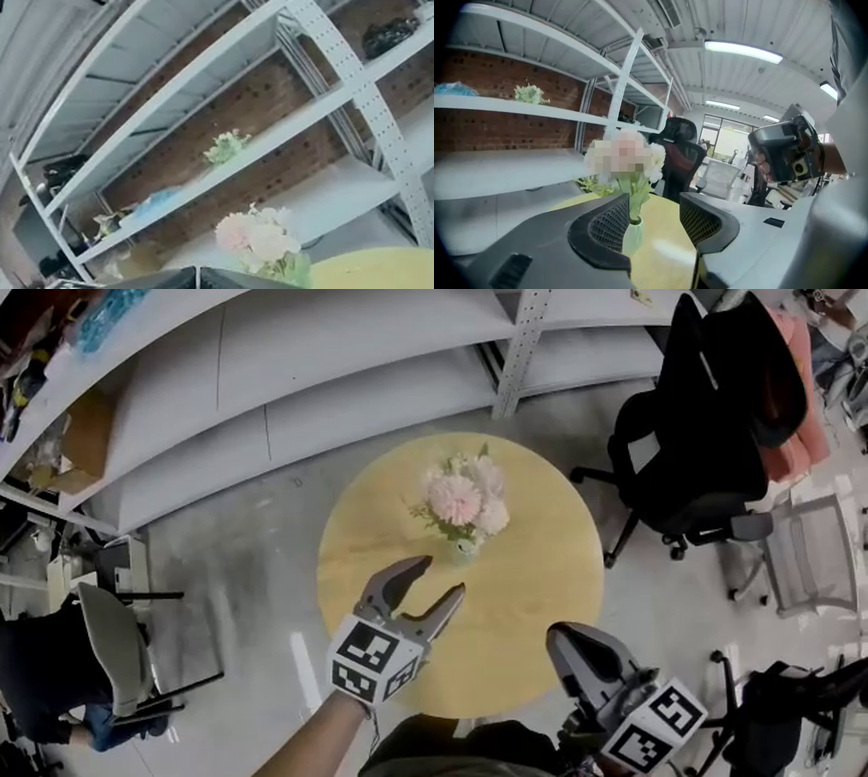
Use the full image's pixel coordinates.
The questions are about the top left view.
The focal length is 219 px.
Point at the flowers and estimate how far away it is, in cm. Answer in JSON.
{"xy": [260, 236], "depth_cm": 24.0}
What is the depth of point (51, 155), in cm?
162.8
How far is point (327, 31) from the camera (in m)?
0.662
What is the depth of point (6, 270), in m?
3.532
